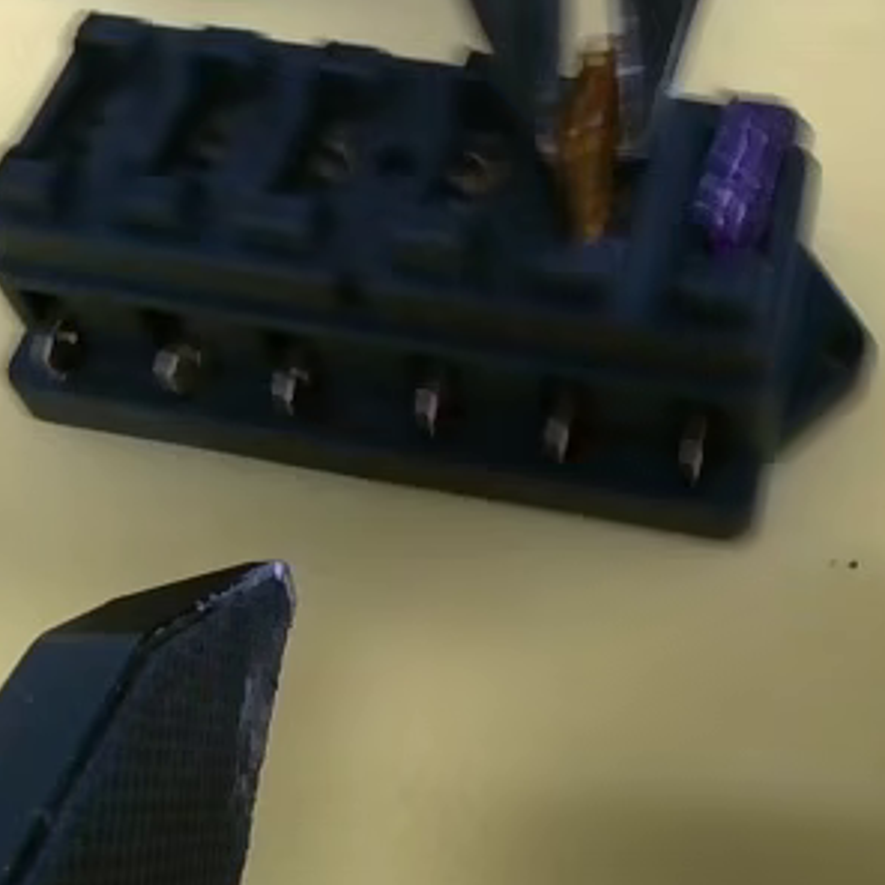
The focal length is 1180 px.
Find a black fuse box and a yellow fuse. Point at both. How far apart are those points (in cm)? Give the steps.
Black fuse box: at (273, 249), depth ≈ 12.2 cm
Yellow fuse: at (587, 124), depth ≈ 11.5 cm
Offset across the image ≈ 3.4 cm
Depth offset = 12.2 - 11.5 = 0.7 cm
Distance = sqrt(offset across the image^2 + depth offset^2) = sqrt(3.4^2 + 0.7^2) = 3.5 cm
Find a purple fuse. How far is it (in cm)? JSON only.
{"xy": [757, 130], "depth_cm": 12.4}
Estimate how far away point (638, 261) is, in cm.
12.0
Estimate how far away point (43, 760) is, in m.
0.065
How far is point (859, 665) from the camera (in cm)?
12.9
